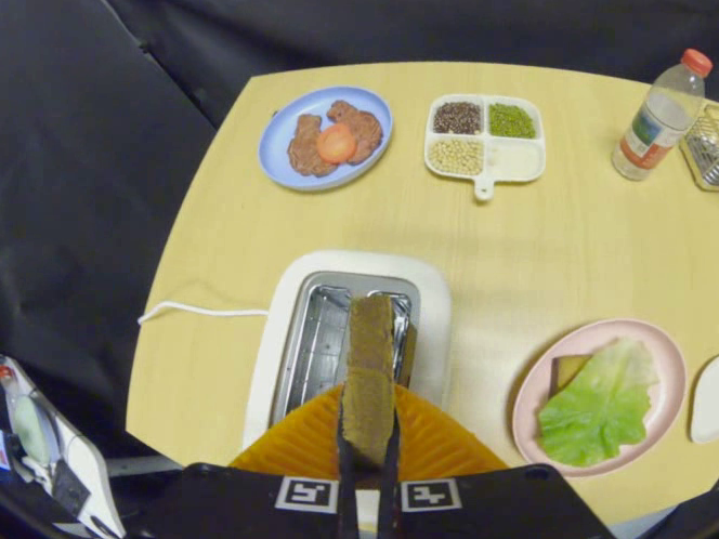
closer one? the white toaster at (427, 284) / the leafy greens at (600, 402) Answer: the white toaster
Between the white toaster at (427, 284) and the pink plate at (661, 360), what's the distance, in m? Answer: roughly 0.32m
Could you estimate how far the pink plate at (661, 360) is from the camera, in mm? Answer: roughly 266mm
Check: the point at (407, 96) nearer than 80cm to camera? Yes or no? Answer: yes
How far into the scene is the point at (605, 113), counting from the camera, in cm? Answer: roughly 39cm
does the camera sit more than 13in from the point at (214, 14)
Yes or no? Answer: yes
